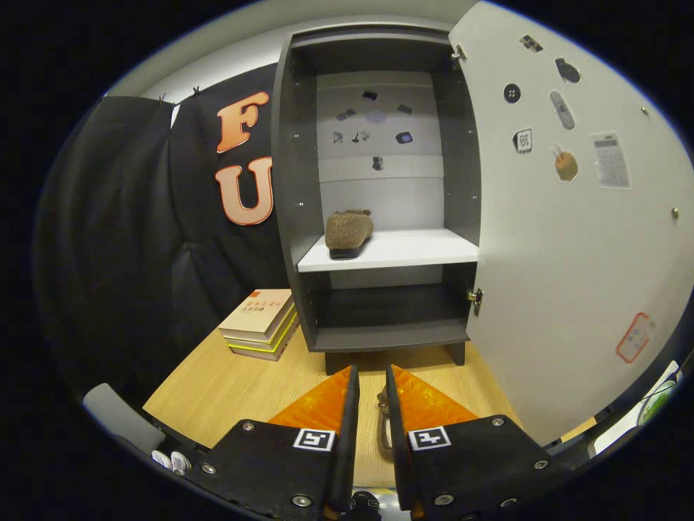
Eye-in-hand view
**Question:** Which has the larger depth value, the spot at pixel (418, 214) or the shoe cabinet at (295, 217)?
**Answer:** the spot at pixel (418, 214)

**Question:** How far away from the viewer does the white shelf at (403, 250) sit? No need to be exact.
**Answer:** about 42 centimeters

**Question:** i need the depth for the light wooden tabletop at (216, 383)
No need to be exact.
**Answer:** about 45 centimeters

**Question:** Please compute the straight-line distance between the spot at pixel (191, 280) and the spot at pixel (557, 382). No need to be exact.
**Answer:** about 121 centimeters

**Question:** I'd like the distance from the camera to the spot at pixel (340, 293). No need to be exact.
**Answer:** about 64 centimeters

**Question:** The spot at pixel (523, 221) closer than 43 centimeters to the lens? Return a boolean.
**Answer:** true

